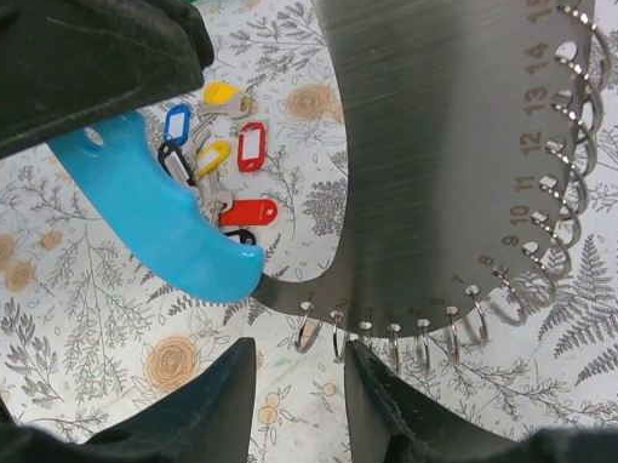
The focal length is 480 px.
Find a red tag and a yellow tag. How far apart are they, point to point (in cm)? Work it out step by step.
Red tag: pixel (257, 211), depth ≈ 35.8 cm
Yellow tag: pixel (215, 154), depth ≈ 39.1 cm
Gap in the image plane ≈ 6.5 cm
Depth gap = 39.1 − 35.8 = 3.3 cm
Total distance = √(gap in the image plane² + depth gap²) = √(6.5² + 3.3²) = 7.3 cm
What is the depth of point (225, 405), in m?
0.094
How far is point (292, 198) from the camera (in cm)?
35.7
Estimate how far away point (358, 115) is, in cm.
10.3
